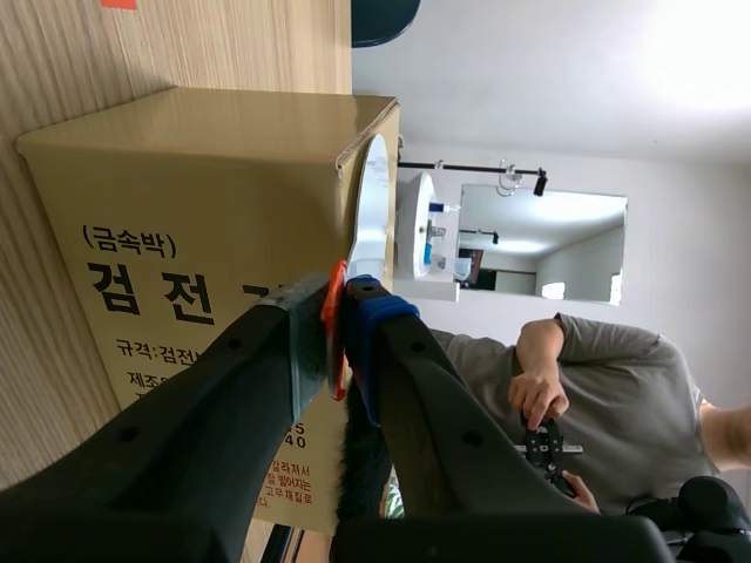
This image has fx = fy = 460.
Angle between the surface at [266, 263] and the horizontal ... 89 degrees
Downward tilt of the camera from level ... 9 degrees
